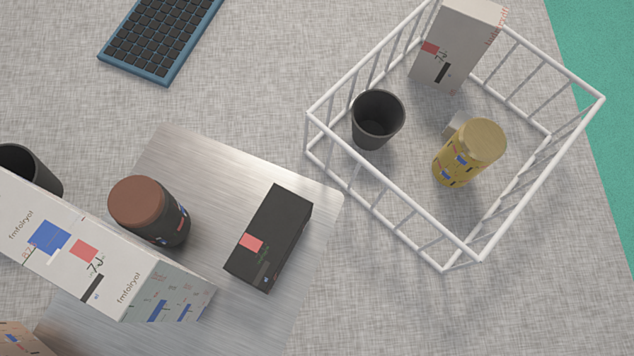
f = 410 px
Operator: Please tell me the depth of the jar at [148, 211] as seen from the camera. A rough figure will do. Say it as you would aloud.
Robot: forty-seven centimetres
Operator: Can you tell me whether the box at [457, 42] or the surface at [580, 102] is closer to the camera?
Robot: the box at [457, 42]
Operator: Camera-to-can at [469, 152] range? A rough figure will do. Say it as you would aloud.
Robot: fifty-four centimetres
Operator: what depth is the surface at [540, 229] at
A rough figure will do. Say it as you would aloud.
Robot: sixty-four centimetres
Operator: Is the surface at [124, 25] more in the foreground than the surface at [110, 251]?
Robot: no
